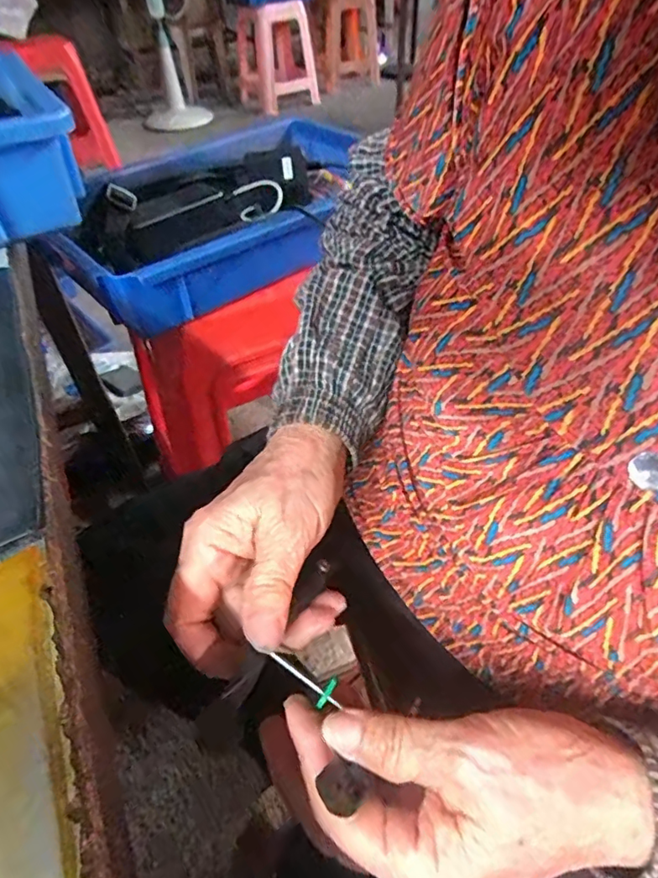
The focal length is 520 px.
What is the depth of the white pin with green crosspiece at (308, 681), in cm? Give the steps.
Edge pixels: (268, 653), (343, 708)
True span ≈ 4.1 cm
Apparent span = sqrt((343 - 268)^2 + (708 - 653)^2) = 93 px
Depth = focal length * true span / apparent span = 520 * 4.1 / 93 = 22.9 cm
